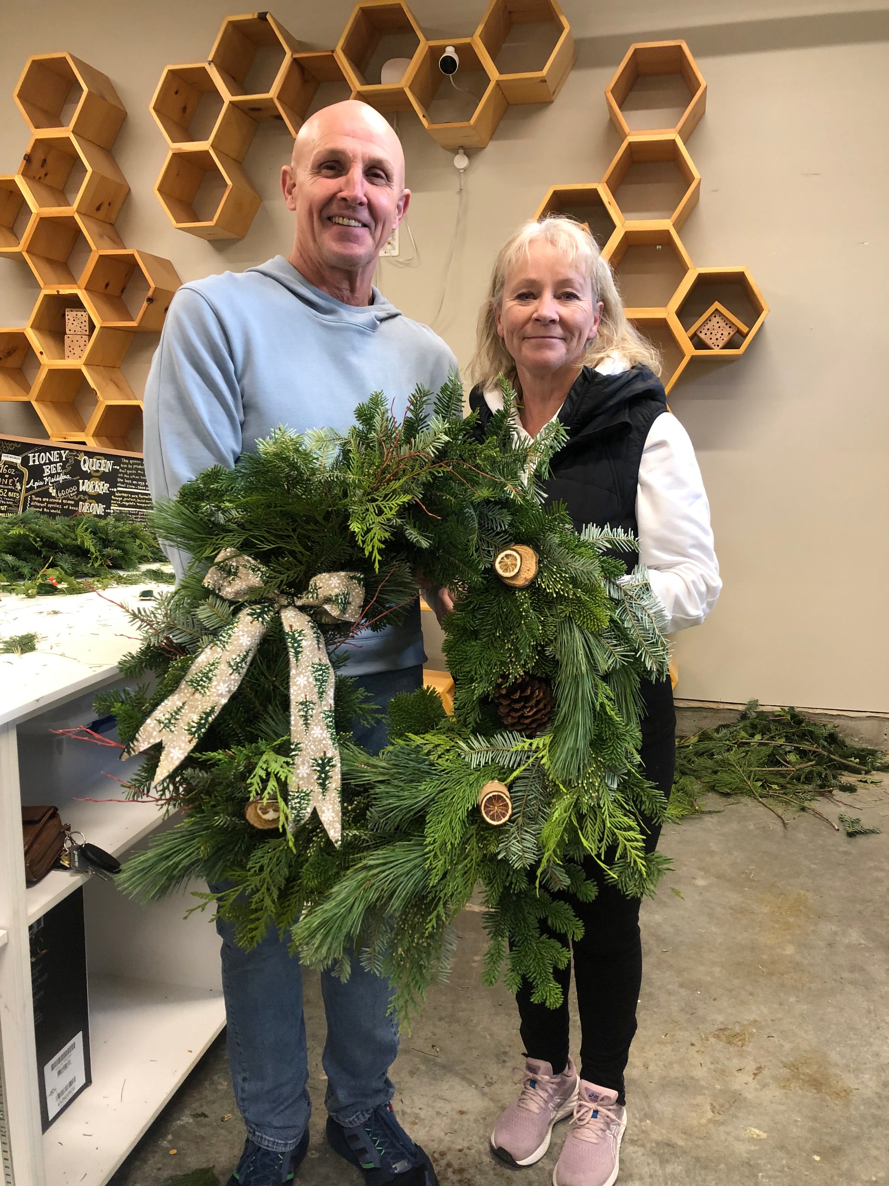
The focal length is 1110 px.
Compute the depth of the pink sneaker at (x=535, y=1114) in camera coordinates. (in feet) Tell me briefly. About 6.7 feet.
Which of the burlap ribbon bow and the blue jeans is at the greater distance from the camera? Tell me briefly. Probably the blue jeans.
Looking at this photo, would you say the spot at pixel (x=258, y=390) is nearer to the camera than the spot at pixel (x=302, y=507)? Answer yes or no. no
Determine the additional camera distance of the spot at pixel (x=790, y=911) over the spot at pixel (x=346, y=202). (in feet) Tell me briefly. Estimated 3.3 feet.
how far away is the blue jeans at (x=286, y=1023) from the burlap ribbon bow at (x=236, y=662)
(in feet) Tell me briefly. Best guess: 2.7 feet.
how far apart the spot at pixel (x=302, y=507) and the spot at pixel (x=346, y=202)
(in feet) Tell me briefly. About 2.3 feet.
